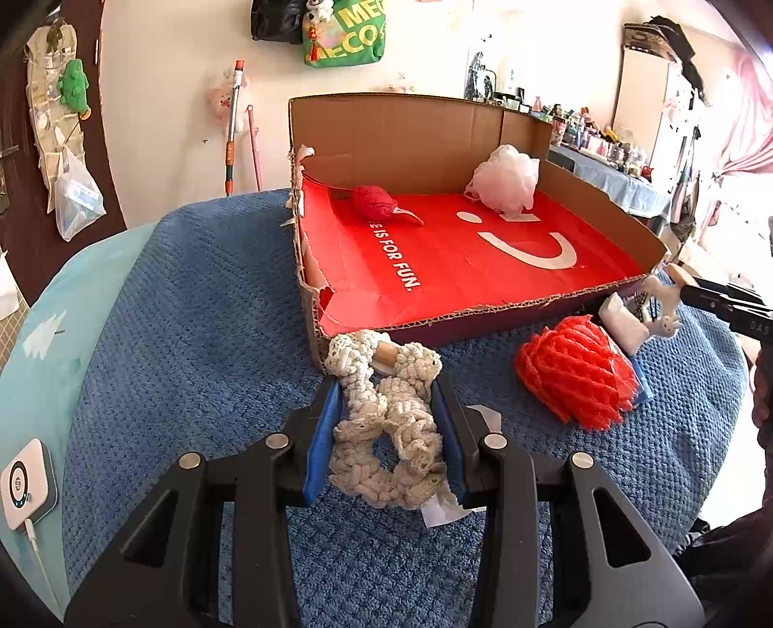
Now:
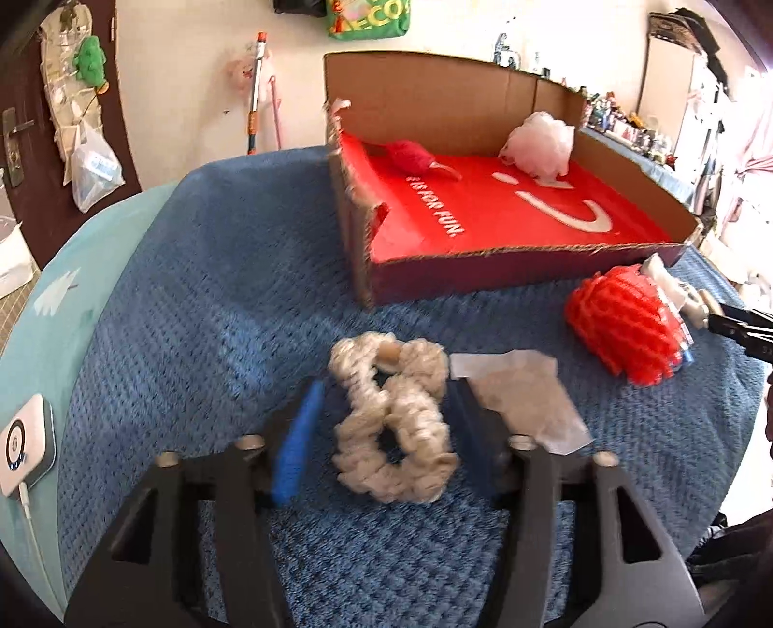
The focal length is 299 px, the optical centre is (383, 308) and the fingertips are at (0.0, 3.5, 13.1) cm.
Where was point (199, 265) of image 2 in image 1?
[175, 324]
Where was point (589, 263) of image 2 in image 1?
[543, 313]
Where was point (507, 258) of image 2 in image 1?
[451, 323]
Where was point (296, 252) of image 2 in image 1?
[263, 312]
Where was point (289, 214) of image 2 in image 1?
[259, 267]
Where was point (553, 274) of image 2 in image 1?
[506, 326]
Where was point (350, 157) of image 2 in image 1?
[312, 214]
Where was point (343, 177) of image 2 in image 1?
[296, 252]
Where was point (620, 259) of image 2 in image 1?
[576, 304]
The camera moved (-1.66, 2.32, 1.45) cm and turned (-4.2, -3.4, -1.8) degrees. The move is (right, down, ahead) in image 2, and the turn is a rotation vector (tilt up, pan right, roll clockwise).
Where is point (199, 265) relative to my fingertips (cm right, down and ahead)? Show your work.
In image 1: (175, 324)
Lens distortion: too large to triangulate
Estimated depth ≈ 18.2 cm
Right of the camera ≈ -13.1 cm
Down from the camera ≈ -3.0 cm
Offset = (right, down, depth) - fingertips = (-13.1, -3.0, 18.2) - (0.0, 3.5, 13.1) = (-13.1, -6.5, 5.1) cm
Is that point where the fingertips would close? no
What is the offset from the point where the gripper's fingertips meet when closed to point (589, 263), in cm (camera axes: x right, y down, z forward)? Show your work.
In image 1: (543, 313)
Lens distortion: too large to triangulate
Estimated depth ≈ 16.3 cm
Right of the camera ≈ 13.7 cm
Down from the camera ≈ -3.0 cm
Offset = (right, down, depth) - fingertips = (13.7, -3.0, 16.3) - (0.0, 3.5, 13.1) = (13.7, -6.5, 3.2) cm
Is that point where the fingertips would close? no
